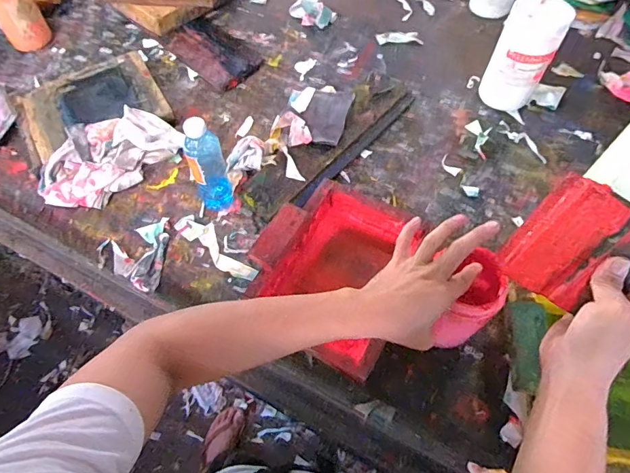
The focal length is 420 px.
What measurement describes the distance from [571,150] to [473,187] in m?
0.211

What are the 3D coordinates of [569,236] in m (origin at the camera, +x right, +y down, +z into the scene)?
(0.243, 0.000, 0.425)

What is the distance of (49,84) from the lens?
2.839 ft

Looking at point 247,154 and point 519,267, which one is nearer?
point 519,267

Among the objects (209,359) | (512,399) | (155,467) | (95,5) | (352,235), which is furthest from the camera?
(155,467)

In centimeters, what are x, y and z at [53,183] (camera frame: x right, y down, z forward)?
(-49.1, -9.9, 73.9)

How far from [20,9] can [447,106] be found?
3.264 ft

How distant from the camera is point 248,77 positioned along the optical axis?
915 mm

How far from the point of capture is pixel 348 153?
2.585ft

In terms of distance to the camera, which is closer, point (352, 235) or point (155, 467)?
point (352, 235)

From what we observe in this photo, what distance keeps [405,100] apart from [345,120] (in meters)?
0.143

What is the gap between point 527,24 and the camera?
29.24 inches

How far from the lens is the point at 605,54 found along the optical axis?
93.5 centimetres

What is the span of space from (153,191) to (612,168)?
2.411 ft

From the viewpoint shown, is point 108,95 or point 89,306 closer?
point 108,95

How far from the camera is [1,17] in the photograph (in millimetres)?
965

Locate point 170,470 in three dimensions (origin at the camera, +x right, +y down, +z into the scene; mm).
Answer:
(-486, 782, 1353)

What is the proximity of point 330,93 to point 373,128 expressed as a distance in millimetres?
119

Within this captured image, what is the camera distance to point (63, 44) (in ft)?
3.245

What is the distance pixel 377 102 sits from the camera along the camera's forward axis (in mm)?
844

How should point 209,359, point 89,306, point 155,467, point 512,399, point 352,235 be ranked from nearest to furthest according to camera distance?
point 209,359 < point 512,399 < point 352,235 < point 155,467 < point 89,306

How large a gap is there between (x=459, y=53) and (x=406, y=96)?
211 millimetres

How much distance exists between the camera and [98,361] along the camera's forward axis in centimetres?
38.4
